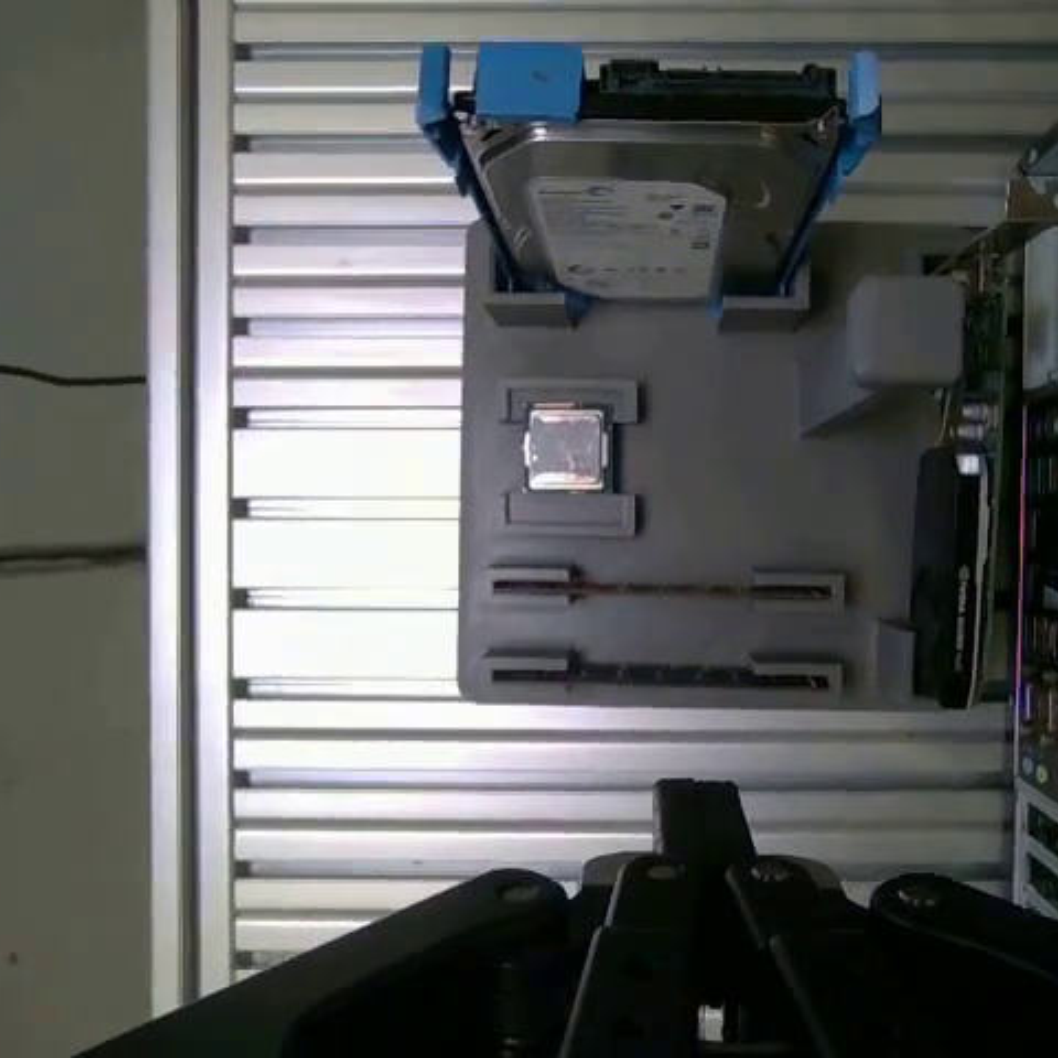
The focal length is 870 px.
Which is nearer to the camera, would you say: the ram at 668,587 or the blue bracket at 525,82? The blue bracket.
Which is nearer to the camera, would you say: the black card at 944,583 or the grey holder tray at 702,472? The black card.
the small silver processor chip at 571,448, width Roughly 3.5 centimeters.
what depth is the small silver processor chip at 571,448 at Roughly 35.5 centimeters.
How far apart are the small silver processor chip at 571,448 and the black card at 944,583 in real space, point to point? Roughly 15.2 centimeters.
